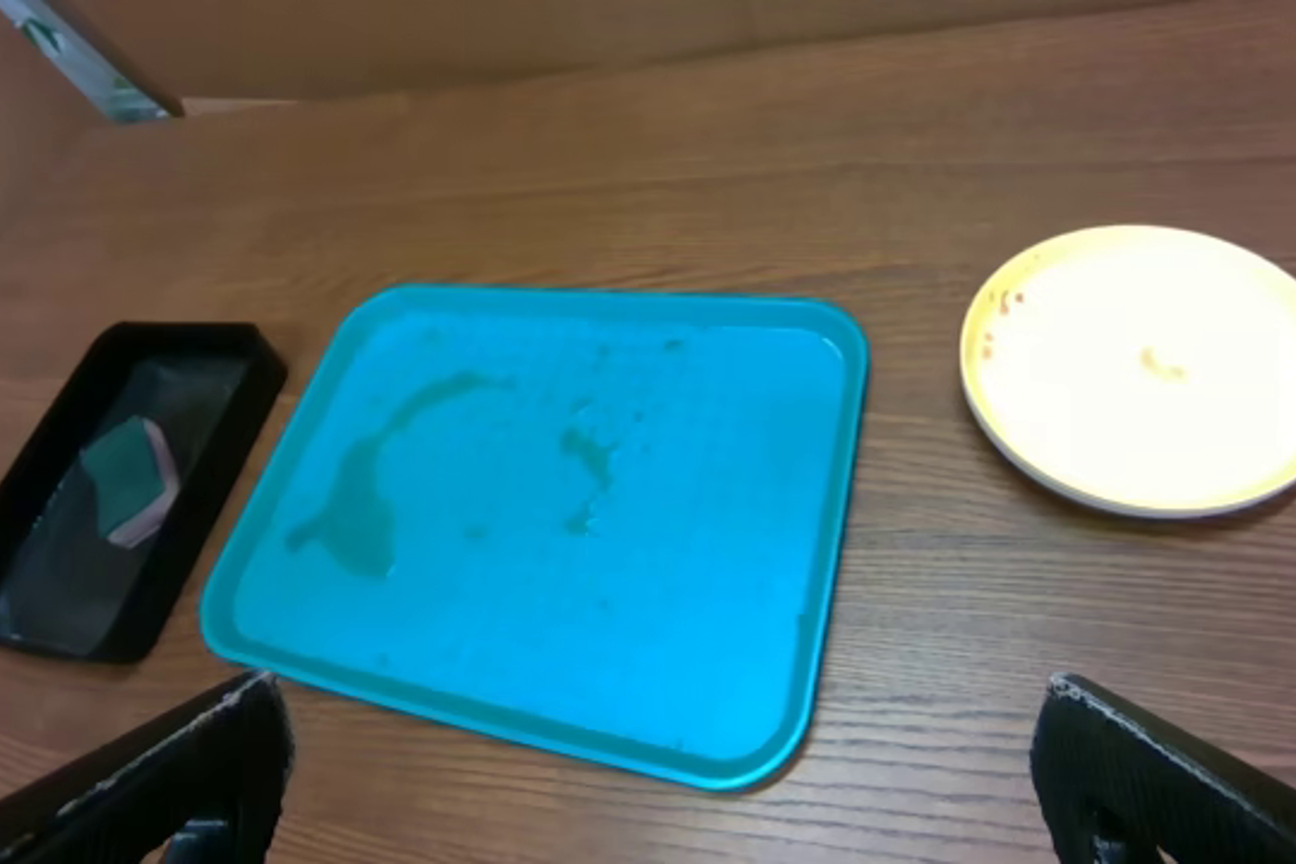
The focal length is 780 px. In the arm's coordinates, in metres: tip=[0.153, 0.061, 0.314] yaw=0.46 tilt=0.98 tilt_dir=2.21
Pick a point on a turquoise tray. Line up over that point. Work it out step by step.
Turquoise tray: pixel (534, 550)
Spot straight below the gripper: (829, 836)
Error right in the picture ≈ -0.167 m
Error up in the picture ≈ 0.160 m
Picture right, in the arm's axes = (cos(yaw), sin(yaw)) = (cos(0.46), sin(0.46)) = (0.896, 0.444)
Picture up, in the arm's axes = (-sin(yaw), cos(yaw)) = (-0.444, 0.896)
Move = error right · picture right + error up · picture up = -0.167 · (0.896, 0.444) + 0.160 · (-0.444, 0.896) = (-0.221, 0.069) m
New position = tip + move = (0.153, 0.061) + (-0.221, 0.069) = (-0.068, 0.130) m
Length of the move = √((-0.221)² + 0.069²) = 0.232 m
Already lined up (within 0.02 m)? 0.232 ≥ 0.02, so no
